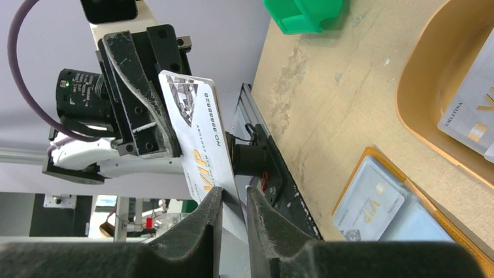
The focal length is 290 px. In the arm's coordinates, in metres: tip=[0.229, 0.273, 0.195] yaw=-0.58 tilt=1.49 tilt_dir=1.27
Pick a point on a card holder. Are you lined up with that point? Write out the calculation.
Card holder: at (418, 224)
Going straight down, the gripper lands at: (487, 210)
Gap right in the picture: about -0.047 m
Gap up in the picture: about -0.002 m
Picture right, in the arm's axes = (cos(yaw), sin(yaw)) = (cos(-0.58), sin(-0.58)) = (0.836, -0.548)
Picture up, in the arm's axes = (-sin(yaw), cos(yaw)) = (0.548, 0.836)
Move = gap right * picture right + gap up * picture up = -0.047 * (0.836, -0.548) + (-0.002) * (0.548, 0.836) = (-0.040, 0.024) m
Target = tip + move = (0.229, 0.273) + (-0.040, 0.024) = (0.189, 0.297) m
Distance to move = sqrt((-0.040)^2 + 0.024^2) = 0.047 m
Lined up (within 0.02 m)? 0.047 >= 0.02, so no
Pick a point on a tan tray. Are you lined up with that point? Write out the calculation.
Tan tray: at (458, 27)
Going straight down, the gripper lands at: (487, 210)
Gap right in the picture: about 0.037 m, after correcting for the viewing angle (in raw pixels, the point is left of the landing spot)
Gap up in the picture: about 0.122 m
Picture right, in the arm's axes = (cos(yaw), sin(yaw)) = (cos(-0.58), sin(-0.58)) = (0.836, -0.548)
Picture up, in the arm's axes = (-sin(yaw), cos(yaw)) = (0.548, 0.836)
Move = gap right * picture right + gap up * picture up = 0.037 * (0.836, -0.548) + 0.122 * (0.548, 0.836) = (0.098, 0.082) m
Target = tip + move = (0.229, 0.273) + (0.098, 0.082) = (0.327, 0.355) m
Distance to move = sqrt(0.098^2 + 0.082^2) = 0.128 m
Lined up (within 0.02 m)? 0.128 >= 0.02, so no
